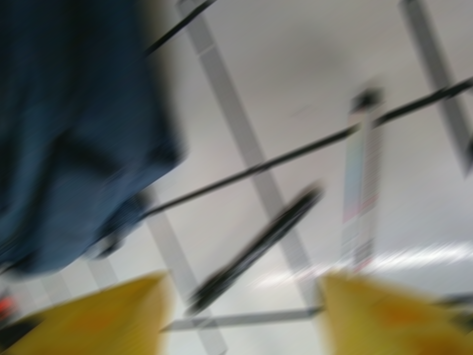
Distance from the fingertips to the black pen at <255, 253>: 9.6 centimetres.
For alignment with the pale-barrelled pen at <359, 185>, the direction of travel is right.
